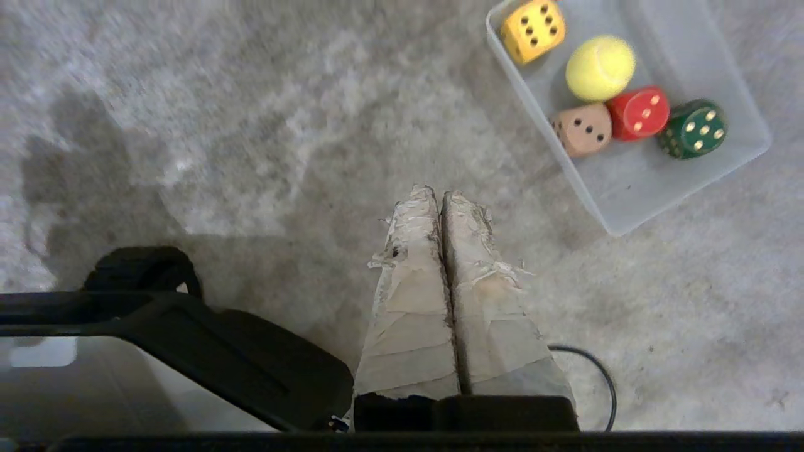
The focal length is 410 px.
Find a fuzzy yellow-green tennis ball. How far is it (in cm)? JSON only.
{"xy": [601, 64], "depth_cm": 40.3}
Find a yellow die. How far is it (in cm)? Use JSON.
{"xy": [534, 27], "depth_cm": 40.0}
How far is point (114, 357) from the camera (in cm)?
28.6
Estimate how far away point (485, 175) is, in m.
0.491
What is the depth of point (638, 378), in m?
0.554
